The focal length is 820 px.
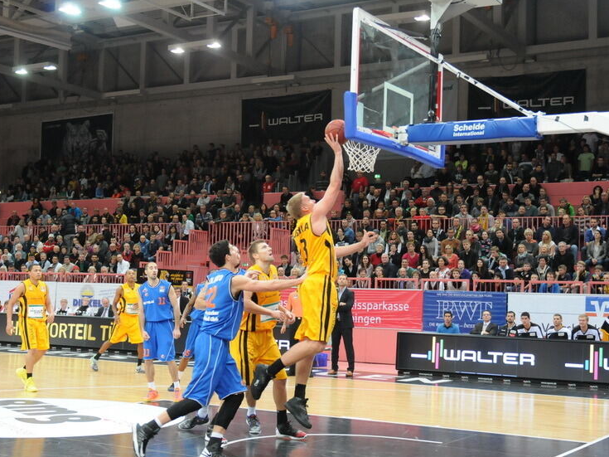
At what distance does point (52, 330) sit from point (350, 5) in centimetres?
1591

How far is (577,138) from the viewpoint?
25.2 metres

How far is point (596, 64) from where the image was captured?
26588 millimetres

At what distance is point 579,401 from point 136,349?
11.0 metres

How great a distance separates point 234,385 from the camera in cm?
717

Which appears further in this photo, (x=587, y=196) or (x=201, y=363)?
(x=587, y=196)

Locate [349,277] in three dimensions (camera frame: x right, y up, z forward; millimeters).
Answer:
(1110, -1213, 20286)

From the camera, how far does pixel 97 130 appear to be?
120 ft

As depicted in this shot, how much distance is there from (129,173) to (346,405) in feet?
78.7

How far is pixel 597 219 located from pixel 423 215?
14.7 feet

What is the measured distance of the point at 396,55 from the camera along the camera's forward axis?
34.8 feet

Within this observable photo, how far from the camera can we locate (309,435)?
28.2ft

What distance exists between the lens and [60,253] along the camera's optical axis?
27090 millimetres

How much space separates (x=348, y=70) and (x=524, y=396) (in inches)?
761

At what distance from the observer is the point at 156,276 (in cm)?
1241

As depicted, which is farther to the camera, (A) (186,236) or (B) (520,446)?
(A) (186,236)

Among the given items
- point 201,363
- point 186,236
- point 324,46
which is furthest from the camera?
point 324,46

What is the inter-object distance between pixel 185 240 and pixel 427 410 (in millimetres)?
15943

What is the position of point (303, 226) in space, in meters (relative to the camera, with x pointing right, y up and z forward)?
(-0.01, 0.02, 8.08)

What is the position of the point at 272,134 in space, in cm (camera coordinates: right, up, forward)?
(-126, 364, 3172)

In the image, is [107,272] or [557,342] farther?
[107,272]

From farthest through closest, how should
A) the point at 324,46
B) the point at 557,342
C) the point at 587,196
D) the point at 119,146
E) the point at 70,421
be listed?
1. the point at 119,146
2. the point at 324,46
3. the point at 587,196
4. the point at 557,342
5. the point at 70,421

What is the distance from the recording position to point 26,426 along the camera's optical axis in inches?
341
